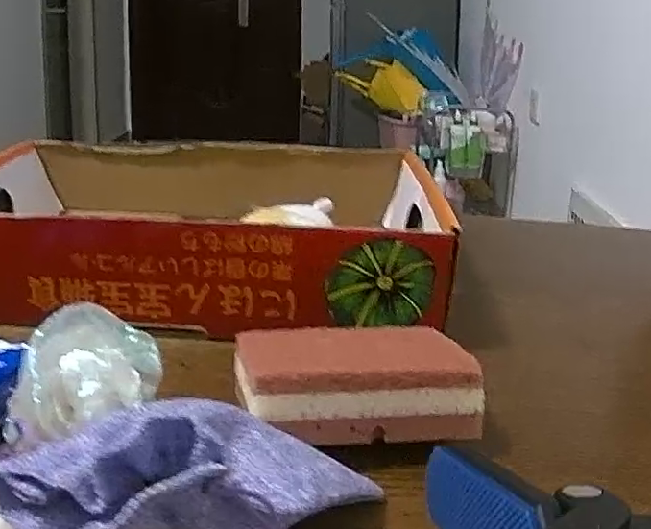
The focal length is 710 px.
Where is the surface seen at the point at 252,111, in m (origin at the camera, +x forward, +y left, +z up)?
(4.825, 0.488, 1.047)

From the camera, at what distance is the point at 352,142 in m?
3.086

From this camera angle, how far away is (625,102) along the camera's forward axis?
1264 millimetres

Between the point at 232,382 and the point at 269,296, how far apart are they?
5.4cm

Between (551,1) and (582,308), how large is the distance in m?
1.456

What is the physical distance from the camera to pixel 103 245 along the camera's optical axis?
37.1cm

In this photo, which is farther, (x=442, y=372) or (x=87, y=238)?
(x=87, y=238)

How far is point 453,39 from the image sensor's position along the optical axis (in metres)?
2.964

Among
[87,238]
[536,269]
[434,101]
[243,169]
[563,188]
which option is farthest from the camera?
[434,101]

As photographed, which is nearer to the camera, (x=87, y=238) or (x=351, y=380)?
(x=351, y=380)

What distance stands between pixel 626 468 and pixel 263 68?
4.693m

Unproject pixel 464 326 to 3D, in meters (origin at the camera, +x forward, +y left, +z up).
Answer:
(0.431, -0.085, -0.037)

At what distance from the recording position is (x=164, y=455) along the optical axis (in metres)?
0.168

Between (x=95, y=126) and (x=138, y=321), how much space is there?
400.9 centimetres

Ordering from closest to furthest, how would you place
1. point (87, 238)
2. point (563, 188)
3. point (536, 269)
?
point (87, 238), point (536, 269), point (563, 188)

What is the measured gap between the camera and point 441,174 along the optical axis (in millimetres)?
2078

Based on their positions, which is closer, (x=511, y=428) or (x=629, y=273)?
(x=511, y=428)

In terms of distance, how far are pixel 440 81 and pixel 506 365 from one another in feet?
7.178

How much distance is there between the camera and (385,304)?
38.5 cm

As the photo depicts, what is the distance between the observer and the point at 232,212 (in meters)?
0.596

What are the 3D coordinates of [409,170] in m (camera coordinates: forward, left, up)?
(0.552, -0.066, 0.072)

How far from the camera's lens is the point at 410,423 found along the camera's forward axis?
0.940 ft

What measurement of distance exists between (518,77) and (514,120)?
5.22 inches
